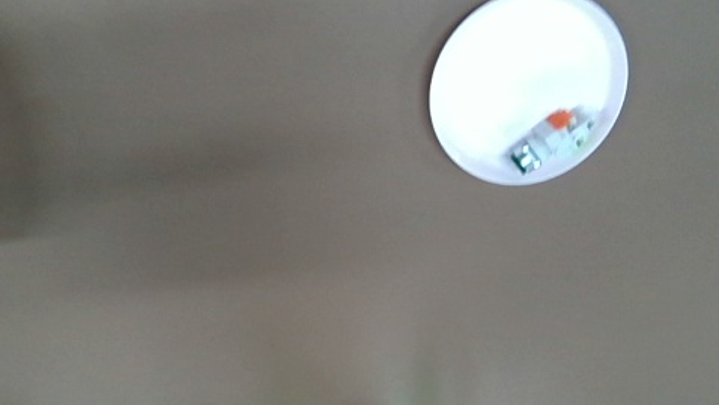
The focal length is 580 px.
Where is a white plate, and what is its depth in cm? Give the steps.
Pixel: (540, 50)
Endpoints: (430, 85), (626, 85)
Size in pixels = 626 - 430 = 196 px
Actual size ≈ 18.5 cm
Distance = focal length · actual size / size in pixels = 580 · 18.5 / 196 = 54.7 cm
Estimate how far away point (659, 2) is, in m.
0.526
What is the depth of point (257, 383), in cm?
71.9
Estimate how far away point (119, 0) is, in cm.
52.2
